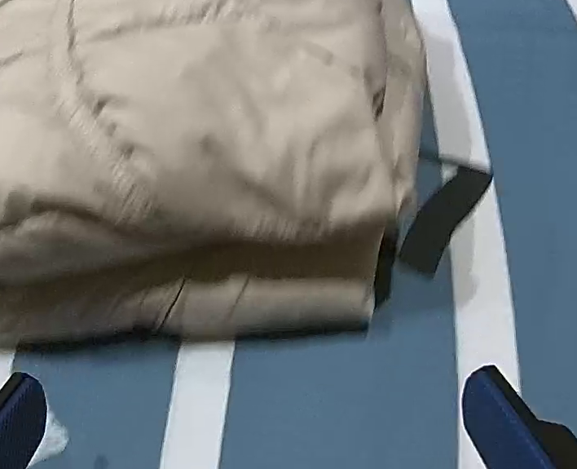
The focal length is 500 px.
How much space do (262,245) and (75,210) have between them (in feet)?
0.241

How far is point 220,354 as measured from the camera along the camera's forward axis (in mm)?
230

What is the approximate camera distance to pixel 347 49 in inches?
7.21

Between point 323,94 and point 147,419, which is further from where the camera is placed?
point 147,419

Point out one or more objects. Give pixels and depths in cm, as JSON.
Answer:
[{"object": "black strap", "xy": [443, 214], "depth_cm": 24.8}]

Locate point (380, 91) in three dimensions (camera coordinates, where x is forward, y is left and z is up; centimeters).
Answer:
(18.4, -3.5, 5.4)

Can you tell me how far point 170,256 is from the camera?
200mm

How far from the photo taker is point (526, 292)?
0.711 feet

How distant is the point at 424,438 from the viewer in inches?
7.61

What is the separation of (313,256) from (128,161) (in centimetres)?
8.2

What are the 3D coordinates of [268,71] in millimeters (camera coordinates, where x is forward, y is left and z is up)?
(177, 7, 59)

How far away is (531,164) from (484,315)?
9.4 cm

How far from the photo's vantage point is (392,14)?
0.770ft

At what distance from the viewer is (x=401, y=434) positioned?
19.6cm

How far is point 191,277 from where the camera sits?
0.672 feet

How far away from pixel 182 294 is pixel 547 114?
0.757 ft

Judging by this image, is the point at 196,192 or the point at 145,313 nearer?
the point at 196,192

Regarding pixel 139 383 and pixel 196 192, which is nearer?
pixel 196 192
